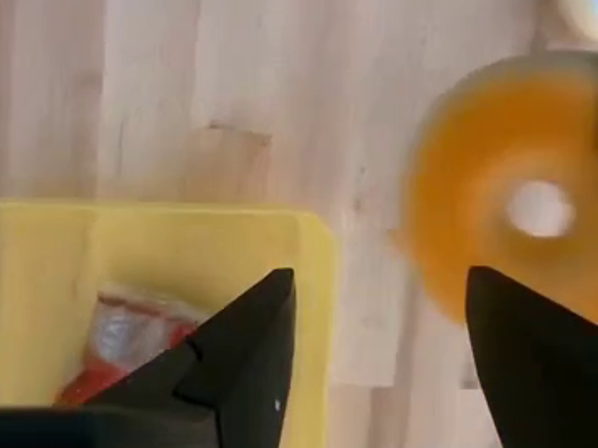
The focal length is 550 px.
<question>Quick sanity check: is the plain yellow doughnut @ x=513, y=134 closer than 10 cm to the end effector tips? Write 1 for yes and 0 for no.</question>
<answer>1</answer>
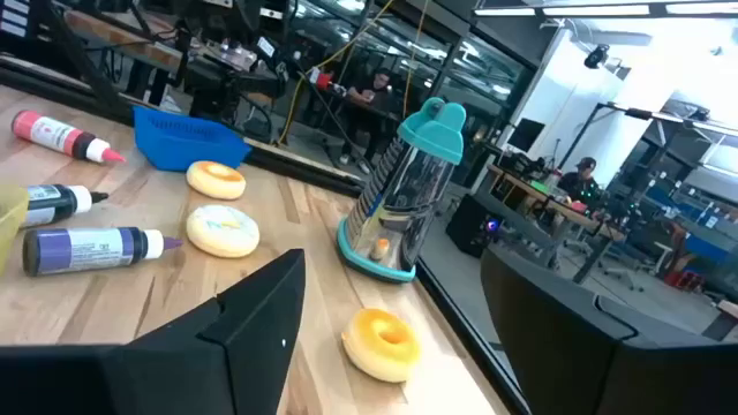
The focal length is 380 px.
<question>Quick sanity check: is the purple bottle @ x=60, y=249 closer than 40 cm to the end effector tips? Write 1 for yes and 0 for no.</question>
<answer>1</answer>
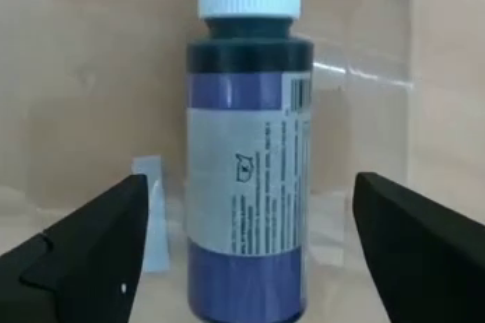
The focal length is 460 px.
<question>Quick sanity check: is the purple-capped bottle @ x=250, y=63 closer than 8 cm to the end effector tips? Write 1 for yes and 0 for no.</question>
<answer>1</answer>
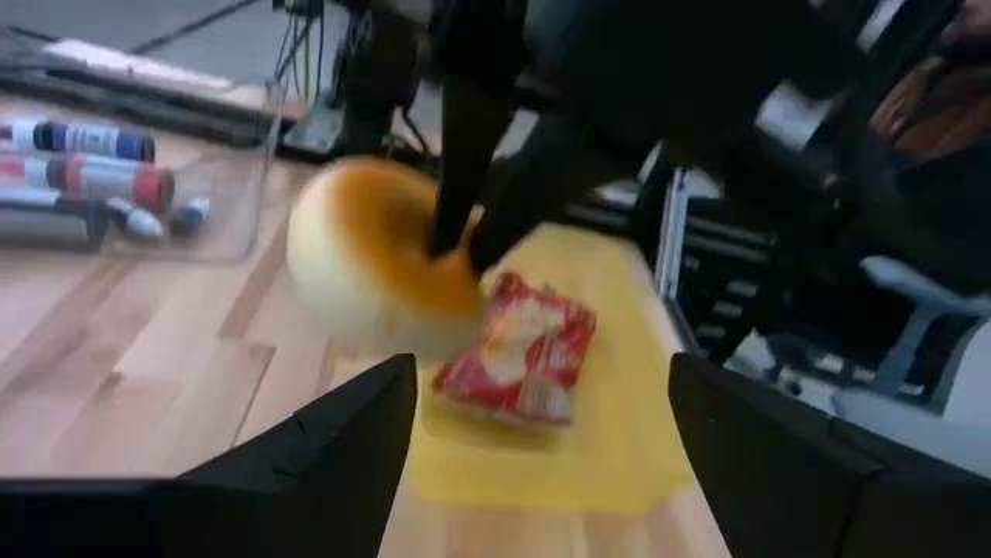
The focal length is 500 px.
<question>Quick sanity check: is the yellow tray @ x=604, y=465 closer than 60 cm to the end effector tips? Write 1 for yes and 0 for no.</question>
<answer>1</answer>
